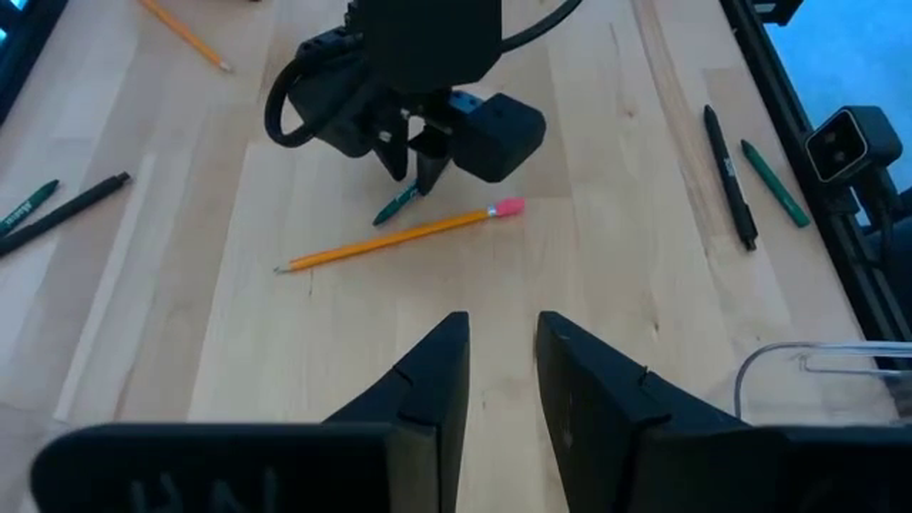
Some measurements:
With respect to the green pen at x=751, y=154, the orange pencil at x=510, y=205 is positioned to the left in the frame.
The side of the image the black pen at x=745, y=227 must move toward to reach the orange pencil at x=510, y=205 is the left.
